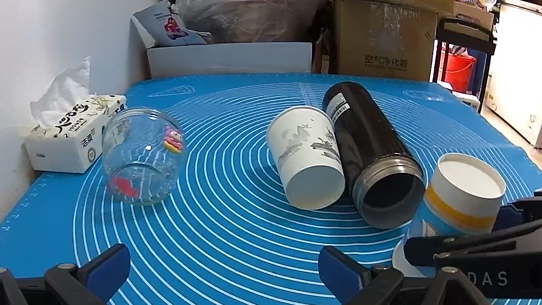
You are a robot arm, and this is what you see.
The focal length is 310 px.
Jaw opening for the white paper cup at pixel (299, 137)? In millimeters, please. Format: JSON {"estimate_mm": 54}
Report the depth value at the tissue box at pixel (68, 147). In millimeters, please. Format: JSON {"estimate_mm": 316}
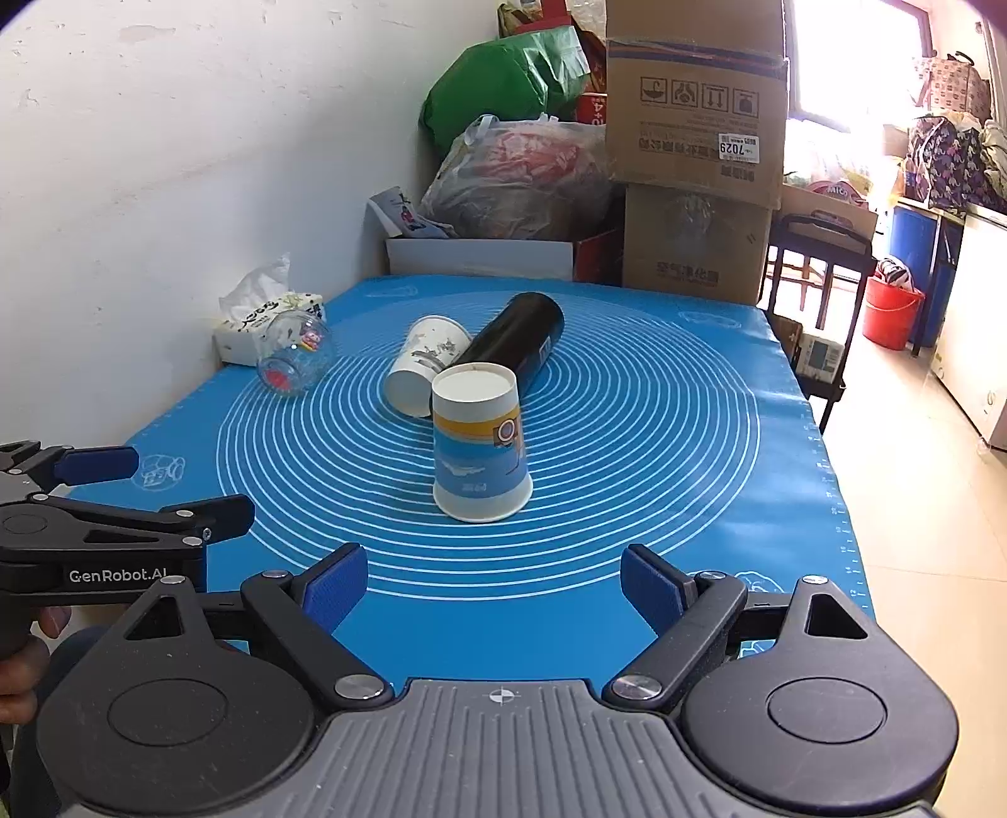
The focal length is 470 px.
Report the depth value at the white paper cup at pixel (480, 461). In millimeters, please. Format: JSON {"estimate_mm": 277}
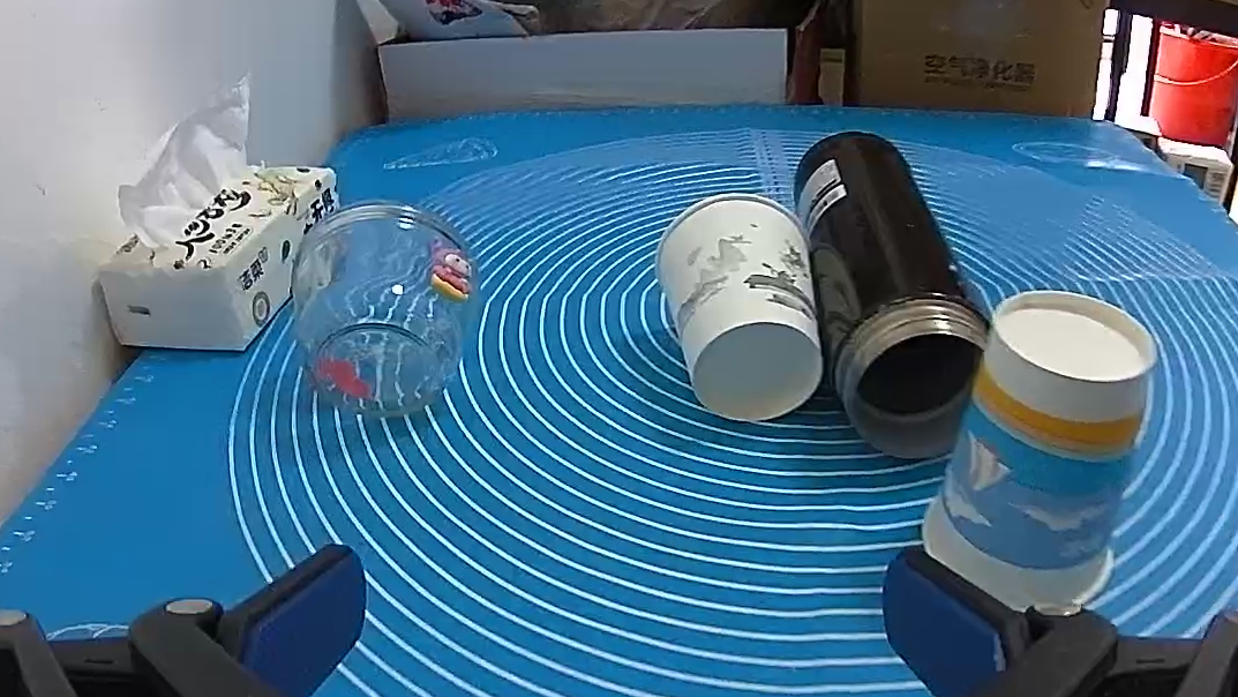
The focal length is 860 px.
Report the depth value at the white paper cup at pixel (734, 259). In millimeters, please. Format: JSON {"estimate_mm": 332}
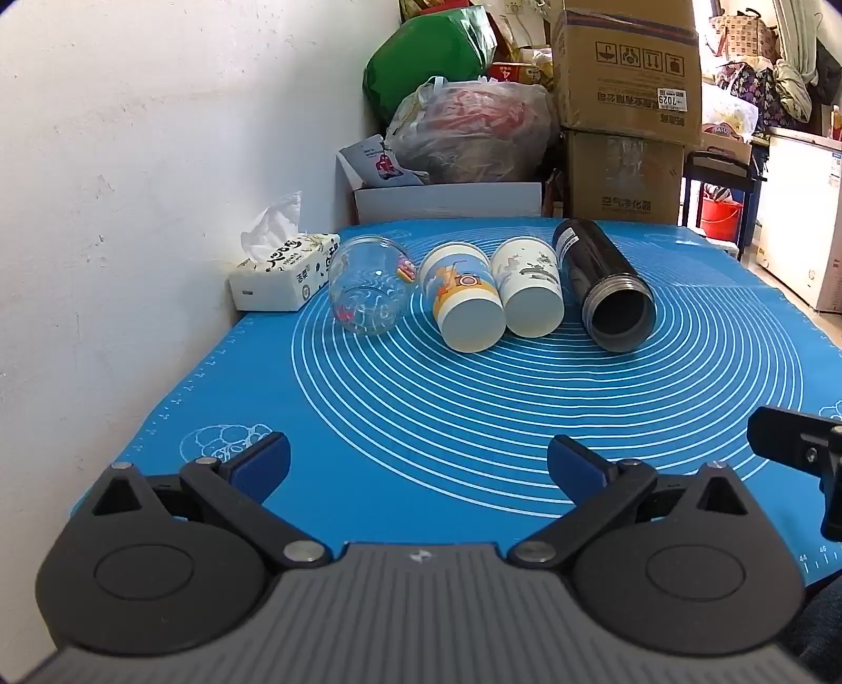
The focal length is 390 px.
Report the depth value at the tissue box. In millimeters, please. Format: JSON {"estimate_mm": 389}
